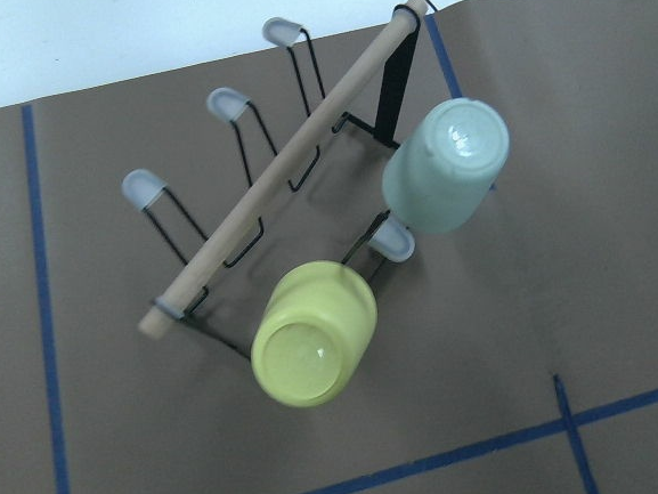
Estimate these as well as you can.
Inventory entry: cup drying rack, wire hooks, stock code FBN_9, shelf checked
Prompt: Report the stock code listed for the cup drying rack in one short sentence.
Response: The stock code is FBN_9.

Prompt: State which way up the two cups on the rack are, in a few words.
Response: upside down

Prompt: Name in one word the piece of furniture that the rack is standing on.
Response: table

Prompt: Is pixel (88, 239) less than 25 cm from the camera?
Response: no

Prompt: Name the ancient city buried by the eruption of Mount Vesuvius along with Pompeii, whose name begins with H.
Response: Herculaneum

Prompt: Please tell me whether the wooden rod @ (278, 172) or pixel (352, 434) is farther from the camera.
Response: pixel (352, 434)

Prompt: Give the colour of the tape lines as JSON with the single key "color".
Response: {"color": "blue"}

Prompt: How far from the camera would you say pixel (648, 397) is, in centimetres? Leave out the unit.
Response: 43.9

